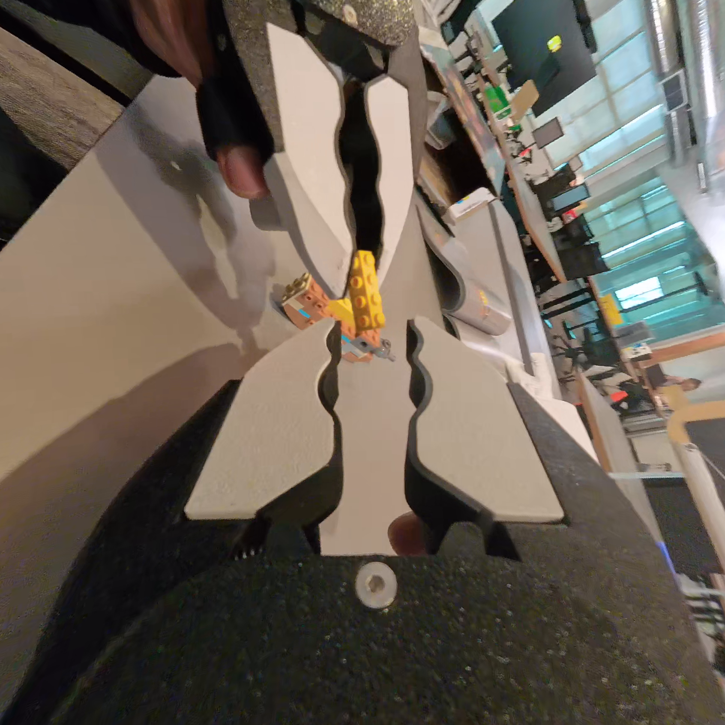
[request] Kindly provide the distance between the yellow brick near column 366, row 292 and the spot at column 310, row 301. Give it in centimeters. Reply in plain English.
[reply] Straight-line distance, the yellow brick near column 366, row 292 to the spot at column 310, row 301: 7.2 cm.
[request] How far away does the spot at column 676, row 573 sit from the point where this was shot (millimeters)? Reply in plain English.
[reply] In camera coordinates, the spot at column 676, row 573 has a depth of 1960 mm.
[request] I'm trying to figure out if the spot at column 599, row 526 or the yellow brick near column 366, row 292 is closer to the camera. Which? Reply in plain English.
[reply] Looking at the spot at column 599, row 526 and the yellow brick near column 366, row 292, what sits nearer the lens is the spot at column 599, row 526.
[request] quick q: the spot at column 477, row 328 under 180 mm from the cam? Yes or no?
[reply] No.
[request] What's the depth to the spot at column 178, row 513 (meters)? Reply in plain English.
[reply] The range from the camera to the spot at column 178, row 513 is 0.065 m.
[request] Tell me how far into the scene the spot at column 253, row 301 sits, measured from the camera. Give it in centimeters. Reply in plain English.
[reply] The z-distance from the camera to the spot at column 253, row 301 is 20.8 cm.
